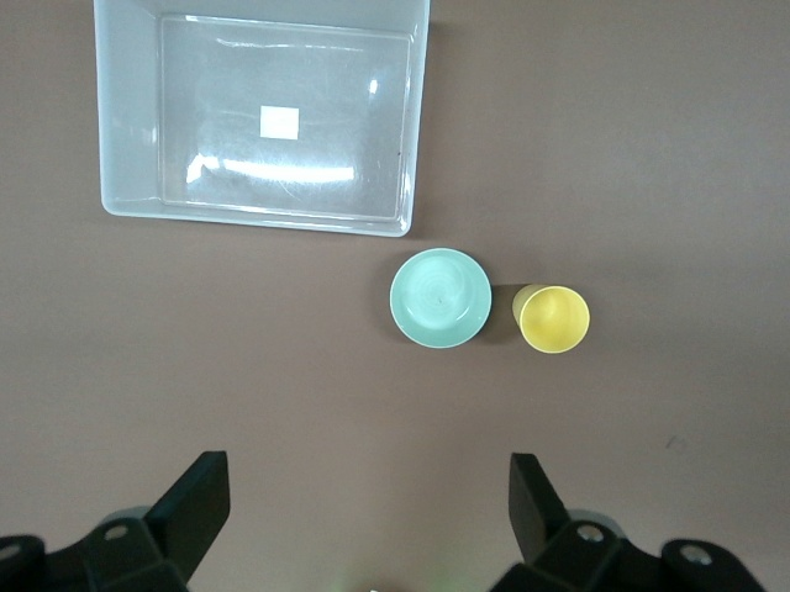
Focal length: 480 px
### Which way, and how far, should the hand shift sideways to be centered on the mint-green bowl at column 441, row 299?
Right by 0.06 m.

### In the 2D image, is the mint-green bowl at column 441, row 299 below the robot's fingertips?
No.

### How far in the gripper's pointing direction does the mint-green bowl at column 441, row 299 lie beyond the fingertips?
0.44 m.

